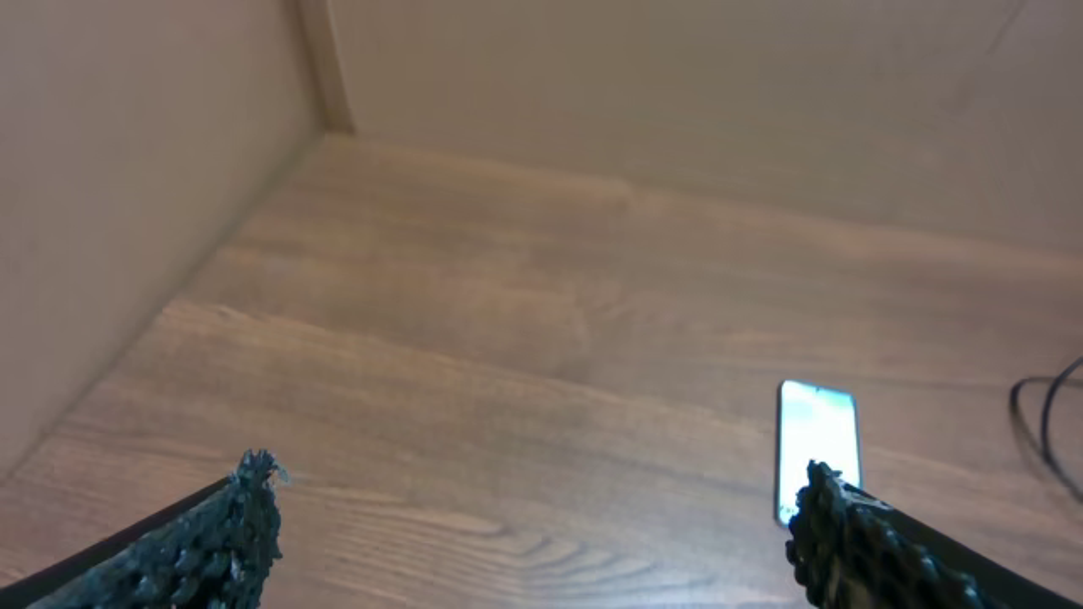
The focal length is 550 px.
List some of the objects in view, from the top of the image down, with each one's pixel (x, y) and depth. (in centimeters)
white smartphone: [818, 423], 56.1 cm
black cable: [1043, 447], 55.3 cm

